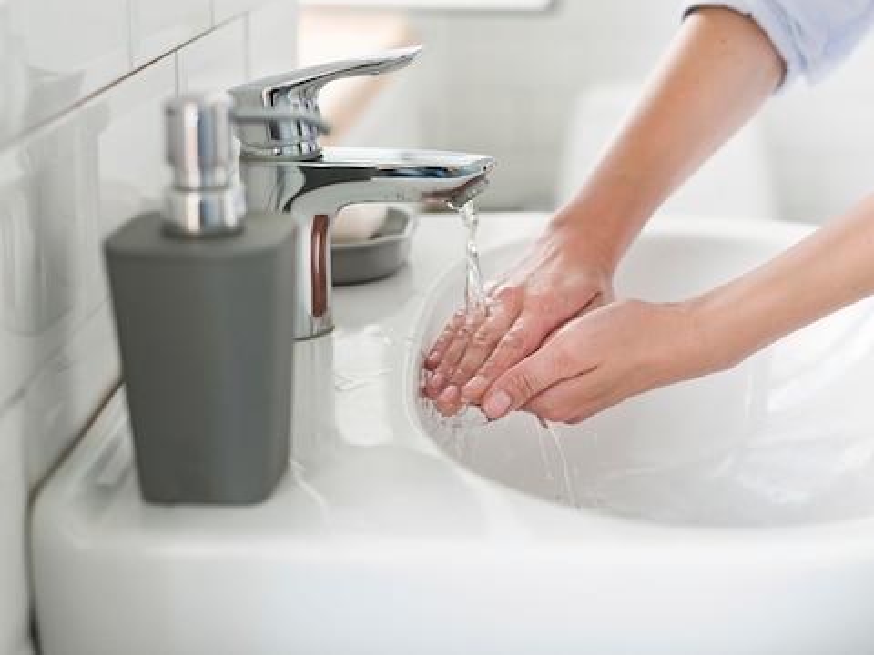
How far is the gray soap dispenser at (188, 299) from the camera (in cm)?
52.3
